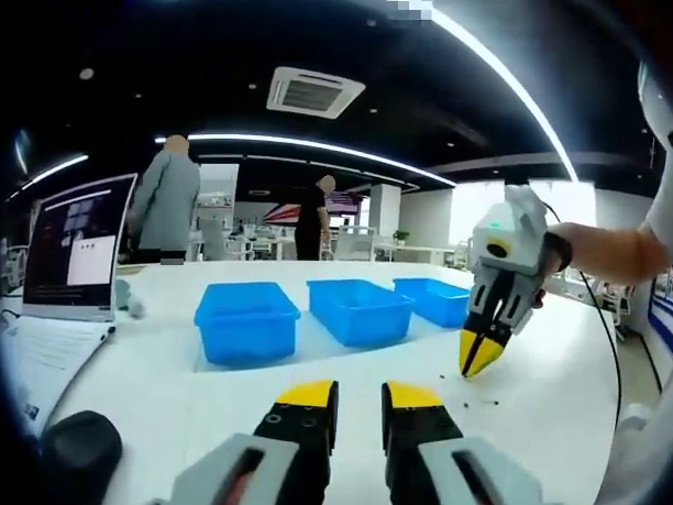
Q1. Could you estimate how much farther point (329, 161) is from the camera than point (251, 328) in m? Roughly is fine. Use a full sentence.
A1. Measured from the camera, point (329, 161) sits behind point (251, 328) by 4.63m.

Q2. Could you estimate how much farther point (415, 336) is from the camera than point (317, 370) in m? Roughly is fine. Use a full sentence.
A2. Measured from the camera, point (415, 336) sits behind point (317, 370) by 0.10m.

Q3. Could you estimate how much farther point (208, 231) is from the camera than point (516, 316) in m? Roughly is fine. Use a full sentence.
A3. Measured from the camera, point (208, 231) sits behind point (516, 316) by 1.90m.

